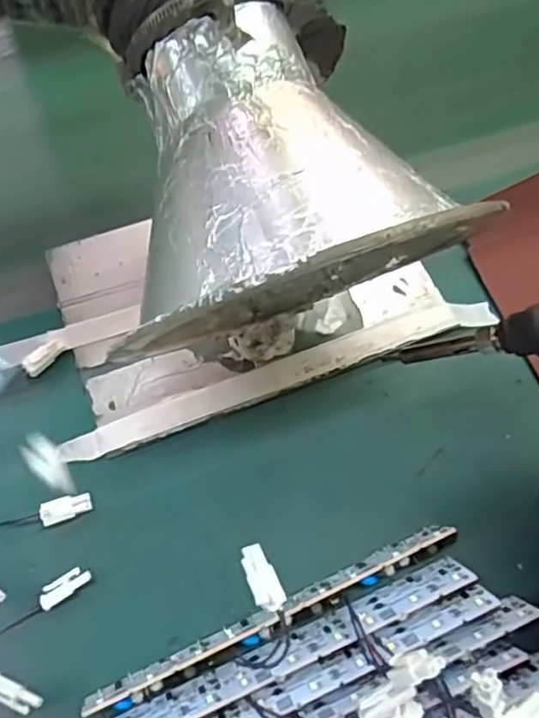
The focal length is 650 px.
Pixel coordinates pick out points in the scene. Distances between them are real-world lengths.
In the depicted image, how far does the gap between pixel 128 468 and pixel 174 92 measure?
192mm

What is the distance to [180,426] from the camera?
358 mm

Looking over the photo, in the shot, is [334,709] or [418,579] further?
[418,579]

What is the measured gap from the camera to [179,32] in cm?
25.6

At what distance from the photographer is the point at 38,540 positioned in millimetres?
321

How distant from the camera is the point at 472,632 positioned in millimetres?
320

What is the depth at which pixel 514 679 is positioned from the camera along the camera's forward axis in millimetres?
315

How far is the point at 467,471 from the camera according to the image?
372mm

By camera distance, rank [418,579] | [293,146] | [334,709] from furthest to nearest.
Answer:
[418,579] → [334,709] → [293,146]

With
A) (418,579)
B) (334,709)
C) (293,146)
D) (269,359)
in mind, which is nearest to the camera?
(293,146)

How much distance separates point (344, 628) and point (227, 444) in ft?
0.350

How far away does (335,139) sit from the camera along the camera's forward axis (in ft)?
0.811

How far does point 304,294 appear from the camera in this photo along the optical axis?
361 mm

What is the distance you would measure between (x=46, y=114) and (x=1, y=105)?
0.043 meters

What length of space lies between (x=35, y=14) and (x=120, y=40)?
49 millimetres

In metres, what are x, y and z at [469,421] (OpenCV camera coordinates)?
(0.111, 0.035, 0.384)

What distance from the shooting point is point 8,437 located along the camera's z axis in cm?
34.3

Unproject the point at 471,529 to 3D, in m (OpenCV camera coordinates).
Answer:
(0.103, 0.088, 0.353)

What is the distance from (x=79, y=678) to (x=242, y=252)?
0.727ft

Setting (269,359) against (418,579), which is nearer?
(418,579)

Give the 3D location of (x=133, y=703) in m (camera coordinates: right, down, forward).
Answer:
(-0.062, 0.153, 0.292)

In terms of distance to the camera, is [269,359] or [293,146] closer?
[293,146]

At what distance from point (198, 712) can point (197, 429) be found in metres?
0.135
